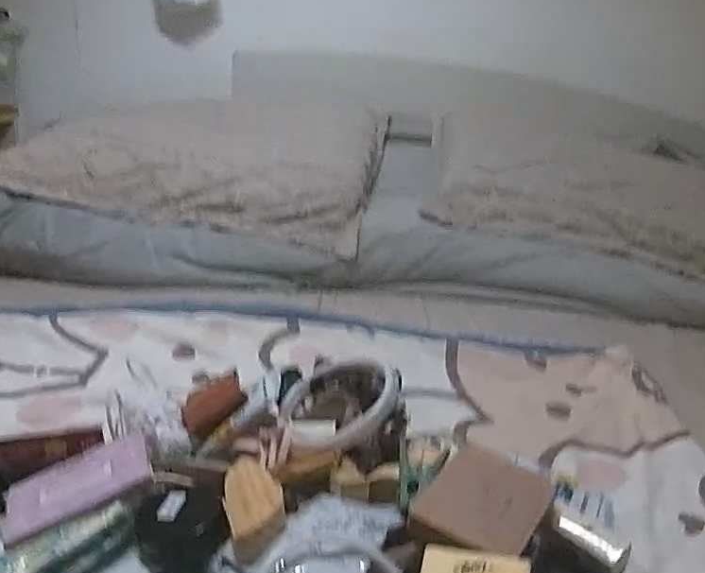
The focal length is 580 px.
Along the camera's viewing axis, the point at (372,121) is 119 centimeters out.
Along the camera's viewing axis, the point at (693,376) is 66 centimeters out.
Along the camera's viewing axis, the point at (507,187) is 97 centimeters out.
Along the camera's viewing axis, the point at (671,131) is 126 centimeters out.
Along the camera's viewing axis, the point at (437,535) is 28 centimeters out.
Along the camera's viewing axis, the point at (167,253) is 90 centimeters out.
